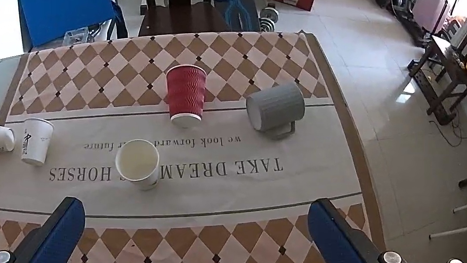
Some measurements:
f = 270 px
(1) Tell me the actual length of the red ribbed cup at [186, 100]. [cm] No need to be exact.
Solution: 13 cm
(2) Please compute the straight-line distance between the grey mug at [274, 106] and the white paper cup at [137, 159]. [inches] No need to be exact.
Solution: 11 in
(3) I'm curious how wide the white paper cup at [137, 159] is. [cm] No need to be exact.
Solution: 8 cm
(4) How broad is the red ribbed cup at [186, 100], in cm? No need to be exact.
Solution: 8 cm
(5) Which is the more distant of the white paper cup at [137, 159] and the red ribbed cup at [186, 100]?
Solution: the red ribbed cup
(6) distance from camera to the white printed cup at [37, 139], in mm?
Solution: 492 mm
